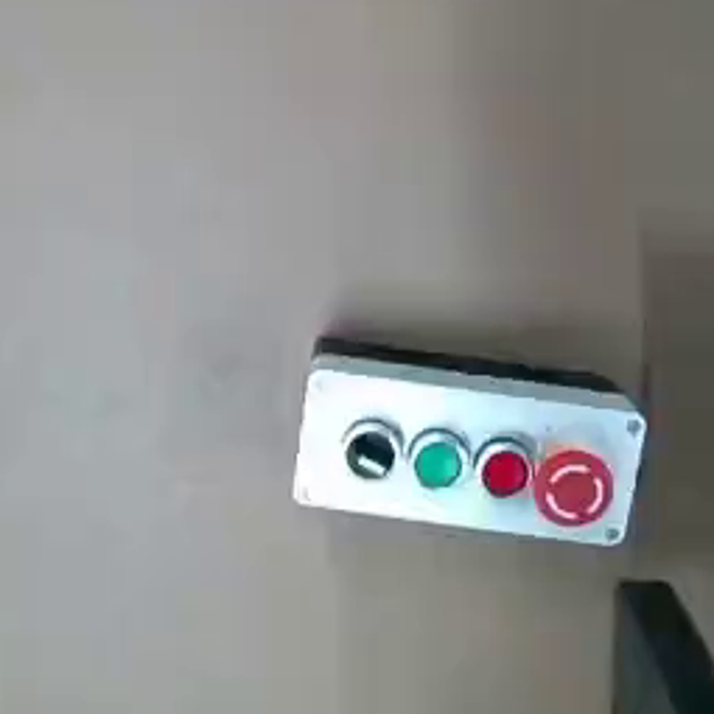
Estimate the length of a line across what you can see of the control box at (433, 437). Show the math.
Actual span ≈ 16.9 cm
Opposite edges: (304, 420), (640, 466)
Apparent span = √((640 − 304)² + (466 − 420)²) = 339 px
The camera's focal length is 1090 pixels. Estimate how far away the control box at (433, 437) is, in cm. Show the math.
Depth = focal length × actual span / apparent span = 1090 × 16.9 / 339 = 54.3 cm
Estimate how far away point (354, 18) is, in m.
0.573
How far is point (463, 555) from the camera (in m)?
0.623
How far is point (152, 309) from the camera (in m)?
0.598
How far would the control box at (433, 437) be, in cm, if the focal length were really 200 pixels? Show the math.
Depth = focal length × actual span / apparent span = 200 × 16.9 / 339 = 10.0 cm
